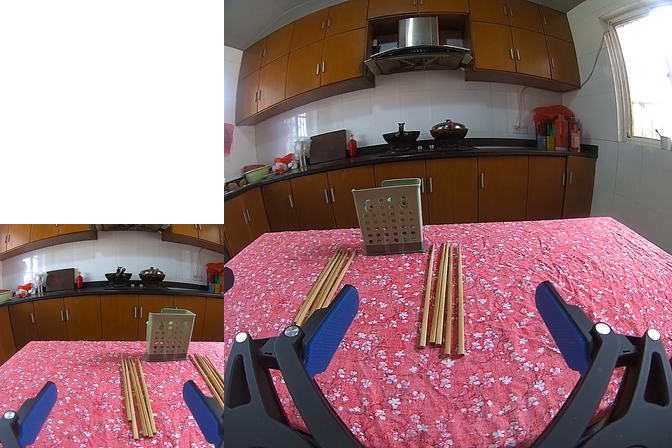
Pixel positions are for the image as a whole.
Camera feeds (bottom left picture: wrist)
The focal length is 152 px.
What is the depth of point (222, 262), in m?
1.761
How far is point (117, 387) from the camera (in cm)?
34.0
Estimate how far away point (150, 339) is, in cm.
42.3
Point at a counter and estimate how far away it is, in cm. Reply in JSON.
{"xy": [183, 291], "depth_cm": 155.4}
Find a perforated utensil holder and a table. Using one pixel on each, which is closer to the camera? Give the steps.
Perforated utensil holder: at (169, 338), depth ≈ 42.2 cm
Table: at (62, 377), depth ≈ 36.8 cm
Comparison: 36.8 < 42.2
Closer to the camera: table
